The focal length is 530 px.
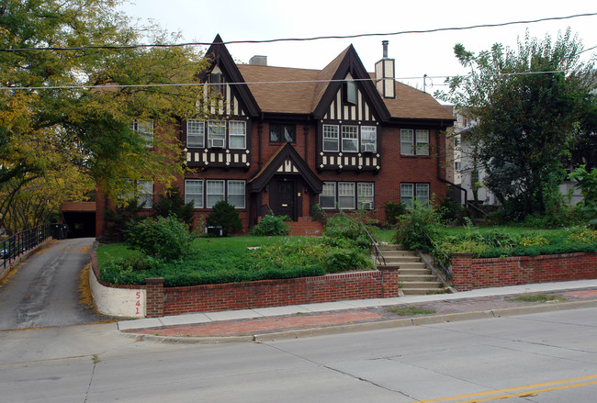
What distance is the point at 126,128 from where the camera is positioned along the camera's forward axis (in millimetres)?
16609

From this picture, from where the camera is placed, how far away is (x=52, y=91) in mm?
15852

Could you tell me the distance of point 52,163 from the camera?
49.6ft

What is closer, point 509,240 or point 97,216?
point 509,240

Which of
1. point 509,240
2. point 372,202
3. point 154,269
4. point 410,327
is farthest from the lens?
point 372,202

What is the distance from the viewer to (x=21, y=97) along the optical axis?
14.0 m

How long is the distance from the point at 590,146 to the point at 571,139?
6.93 metres

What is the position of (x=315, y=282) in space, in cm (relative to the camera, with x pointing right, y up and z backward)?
(48, -229, -1506)

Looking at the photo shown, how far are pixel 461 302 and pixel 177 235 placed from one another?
8431 millimetres

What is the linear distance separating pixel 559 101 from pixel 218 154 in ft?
54.8

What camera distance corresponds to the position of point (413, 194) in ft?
101

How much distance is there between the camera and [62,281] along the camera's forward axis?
19859mm

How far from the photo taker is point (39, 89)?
15.3 metres

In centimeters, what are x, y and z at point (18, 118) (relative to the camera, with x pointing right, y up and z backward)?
(-724, 214, -1376)

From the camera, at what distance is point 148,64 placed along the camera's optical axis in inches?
688

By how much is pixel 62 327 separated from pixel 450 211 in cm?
2147

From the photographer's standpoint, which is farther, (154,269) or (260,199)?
(260,199)

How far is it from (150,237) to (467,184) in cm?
3198

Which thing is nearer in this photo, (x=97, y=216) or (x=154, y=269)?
(x=154, y=269)

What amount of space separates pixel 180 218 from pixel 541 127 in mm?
17715

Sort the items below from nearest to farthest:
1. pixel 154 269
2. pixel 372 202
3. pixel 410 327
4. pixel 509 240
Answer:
pixel 410 327 < pixel 154 269 < pixel 509 240 < pixel 372 202

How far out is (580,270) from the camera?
1762 centimetres

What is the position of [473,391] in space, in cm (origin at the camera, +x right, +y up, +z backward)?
(218, -237, -661)
